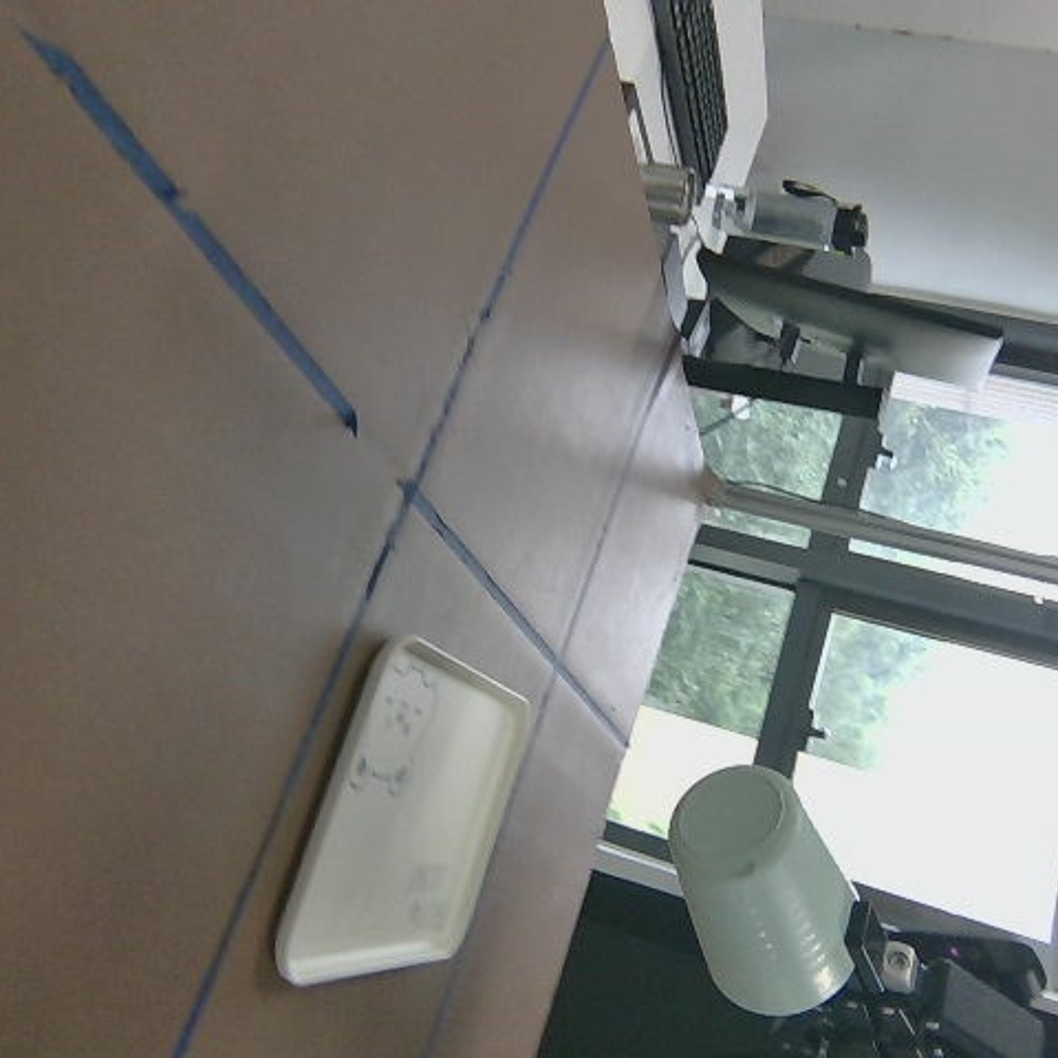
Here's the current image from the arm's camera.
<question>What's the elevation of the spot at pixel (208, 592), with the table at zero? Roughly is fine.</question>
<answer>It's 0 centimetres up.</answer>
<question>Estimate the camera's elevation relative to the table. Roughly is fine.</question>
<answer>The camera is at 34 centimetres.</answer>
